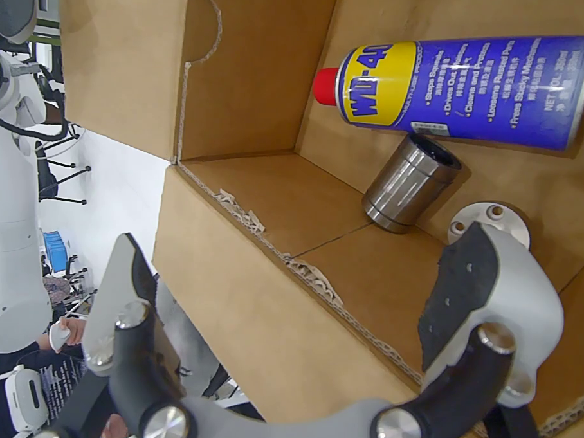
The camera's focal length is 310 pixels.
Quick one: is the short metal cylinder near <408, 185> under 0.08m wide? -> Yes
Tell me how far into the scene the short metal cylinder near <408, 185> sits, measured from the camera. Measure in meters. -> Around 0.243m
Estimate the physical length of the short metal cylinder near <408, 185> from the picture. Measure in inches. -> Around 3.3in
